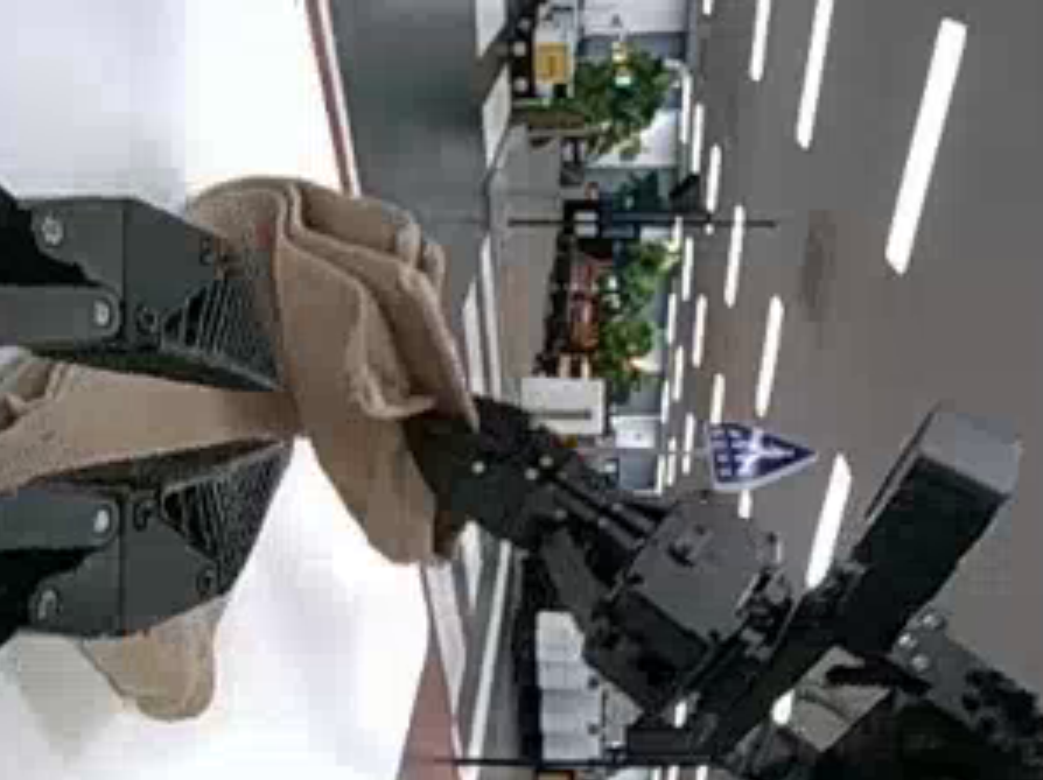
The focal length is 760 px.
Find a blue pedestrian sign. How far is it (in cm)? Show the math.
Position in the image: (754, 456)
Edge pixels: (712, 458), (813, 458)
Span in the image = 813 − 712 = 101 px
Physical span ≈ 49.6 cm
Depth = focal length × physical span / span in the image = 760 × 49.6 / 101 = 373.2 cm
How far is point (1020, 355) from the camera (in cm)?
310.5
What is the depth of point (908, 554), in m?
0.242
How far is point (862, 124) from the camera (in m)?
4.857
